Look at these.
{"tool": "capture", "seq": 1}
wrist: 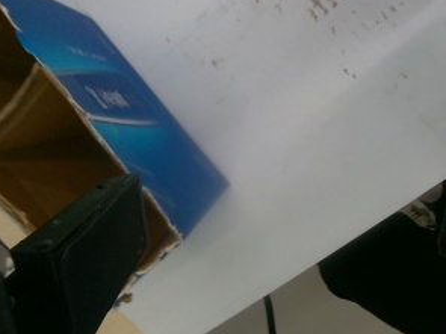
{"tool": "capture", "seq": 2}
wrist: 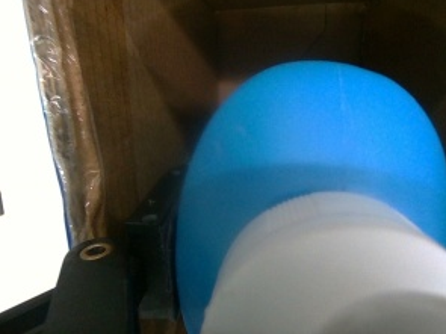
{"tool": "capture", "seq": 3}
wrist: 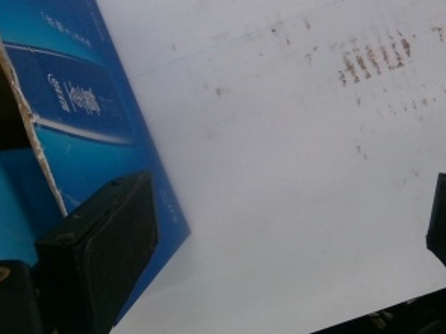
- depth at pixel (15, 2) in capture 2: 9.6 inches
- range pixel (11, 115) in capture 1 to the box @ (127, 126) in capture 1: 3.0 inches
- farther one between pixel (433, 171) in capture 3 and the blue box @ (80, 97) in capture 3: Pixel (433, 171) in capture 3
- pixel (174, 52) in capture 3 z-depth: 12.3 inches
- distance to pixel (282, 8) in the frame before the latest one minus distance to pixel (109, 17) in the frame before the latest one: 5.0 inches
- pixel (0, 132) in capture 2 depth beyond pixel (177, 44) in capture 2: 5.8 inches
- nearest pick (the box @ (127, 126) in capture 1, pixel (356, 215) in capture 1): The box @ (127, 126) in capture 1
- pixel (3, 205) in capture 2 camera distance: 11.4 inches
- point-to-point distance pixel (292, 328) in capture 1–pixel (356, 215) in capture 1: 36.3 inches
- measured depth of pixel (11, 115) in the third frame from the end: 9.7 inches
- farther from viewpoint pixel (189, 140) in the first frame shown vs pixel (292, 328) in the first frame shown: Pixel (292, 328) in the first frame shown
